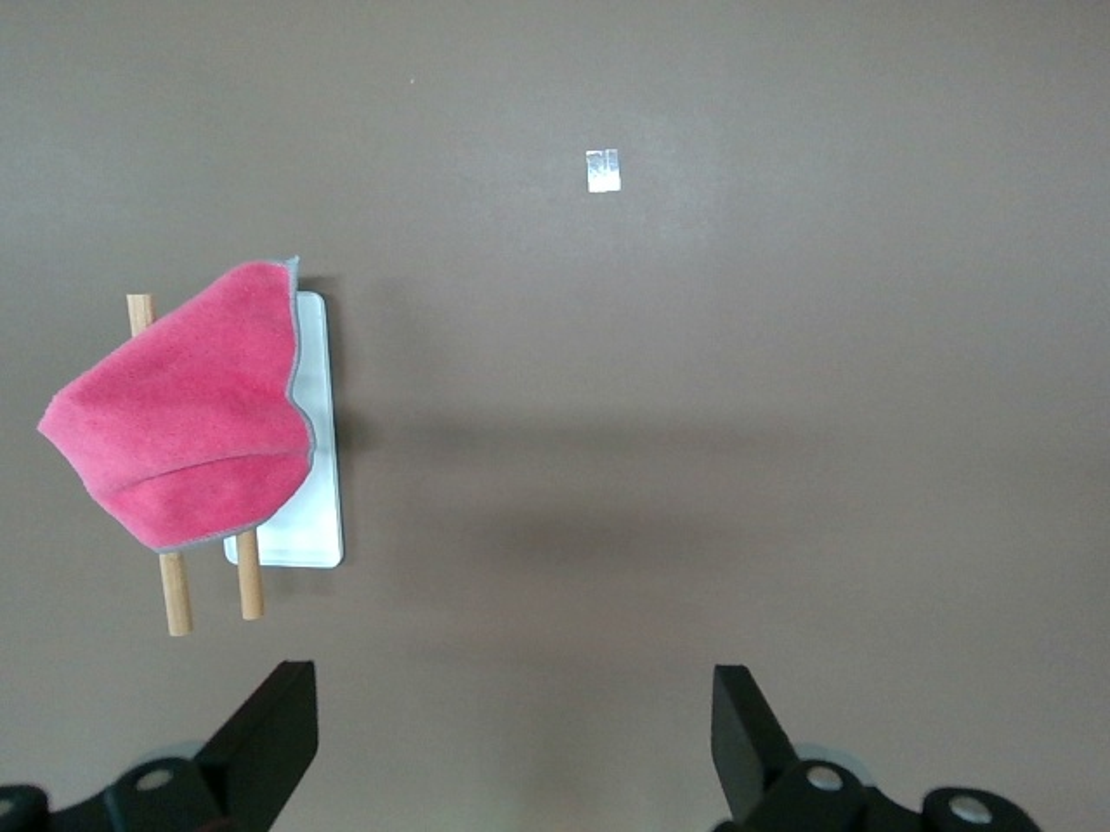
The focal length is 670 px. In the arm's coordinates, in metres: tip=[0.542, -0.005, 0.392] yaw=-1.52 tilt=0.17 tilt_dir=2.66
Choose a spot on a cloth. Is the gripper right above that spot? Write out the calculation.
Cloth: pixel (182, 432)
Spot straight below the gripper: (589, 387)
Offset right in the picture ≈ -0.254 m
Offset up in the picture ≈ -0.002 m
Picture right, in the arm's axes = (cos(yaw), sin(yaw)) = (cos(-1.52), sin(-1.52)) = (0.051, -0.999)
Picture up, in the arm's axes = (-sin(yaw), cos(yaw)) = (0.999, 0.051)
Move = offset right × picture right + offset up × picture up = -0.254 × (0.051, -0.999) + (-0.002) × (0.999, 0.051) = (-0.015, 0.254) m
Target = tip + move = (0.542, -0.005) + (-0.015, 0.254) = (0.527, 0.249) m
Length of the move = √((-0.015)² + 0.254²) = 0.254 m
Lined up (within 0.02 m)? 0.254 ≥ 0.02, so no
